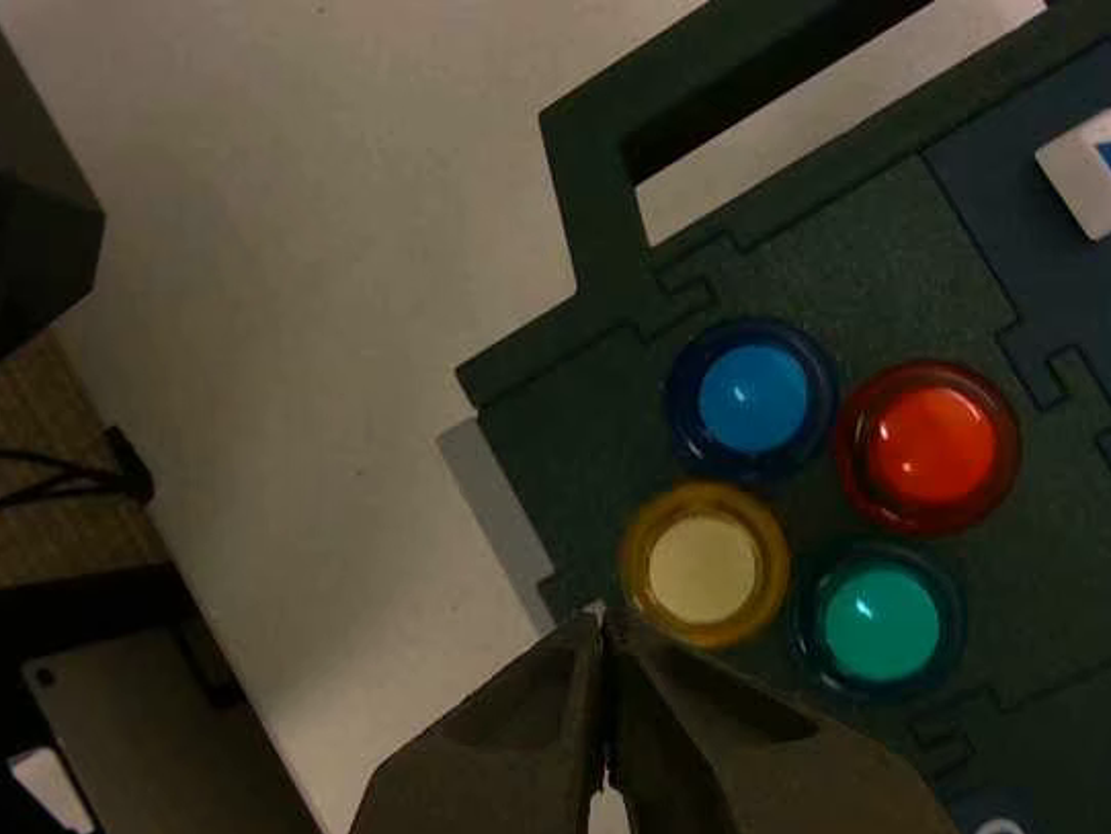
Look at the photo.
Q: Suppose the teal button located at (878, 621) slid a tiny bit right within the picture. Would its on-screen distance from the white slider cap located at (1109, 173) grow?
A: No
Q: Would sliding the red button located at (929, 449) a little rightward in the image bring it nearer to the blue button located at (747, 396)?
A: No
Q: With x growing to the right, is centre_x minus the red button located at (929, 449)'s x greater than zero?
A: No
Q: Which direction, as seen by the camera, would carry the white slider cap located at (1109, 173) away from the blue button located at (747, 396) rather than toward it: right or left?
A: Right
